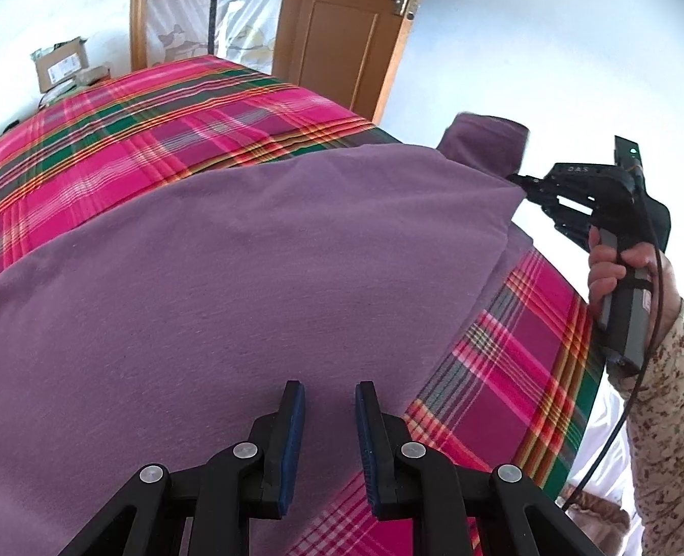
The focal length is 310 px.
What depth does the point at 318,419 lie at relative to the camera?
0.12m

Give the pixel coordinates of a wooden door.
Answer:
(349, 26)

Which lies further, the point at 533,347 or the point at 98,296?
the point at 533,347

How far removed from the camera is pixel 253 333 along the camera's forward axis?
0.425ft

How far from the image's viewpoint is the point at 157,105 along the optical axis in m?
0.28

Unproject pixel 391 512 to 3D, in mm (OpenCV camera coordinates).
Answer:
(13, 57, 60)

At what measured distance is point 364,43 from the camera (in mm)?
911

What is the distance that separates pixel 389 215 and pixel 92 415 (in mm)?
194

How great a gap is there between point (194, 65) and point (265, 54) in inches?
59.76

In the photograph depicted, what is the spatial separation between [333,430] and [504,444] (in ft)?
0.30

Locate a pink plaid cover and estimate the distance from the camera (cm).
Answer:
(142, 128), 24.1 cm

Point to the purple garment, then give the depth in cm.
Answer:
(213, 285), 13.8 cm

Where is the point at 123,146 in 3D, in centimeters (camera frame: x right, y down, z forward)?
(-19.9, -12.7, 21.8)

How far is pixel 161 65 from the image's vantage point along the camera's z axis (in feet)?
1.30

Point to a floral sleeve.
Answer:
(679, 407)

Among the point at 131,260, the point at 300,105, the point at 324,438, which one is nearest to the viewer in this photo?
the point at 324,438

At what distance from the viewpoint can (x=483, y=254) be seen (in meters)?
0.20

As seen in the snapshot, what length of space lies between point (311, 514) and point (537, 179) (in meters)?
0.33

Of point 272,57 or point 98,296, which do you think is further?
point 272,57

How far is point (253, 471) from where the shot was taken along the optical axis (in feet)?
0.22

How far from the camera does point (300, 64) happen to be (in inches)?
52.06
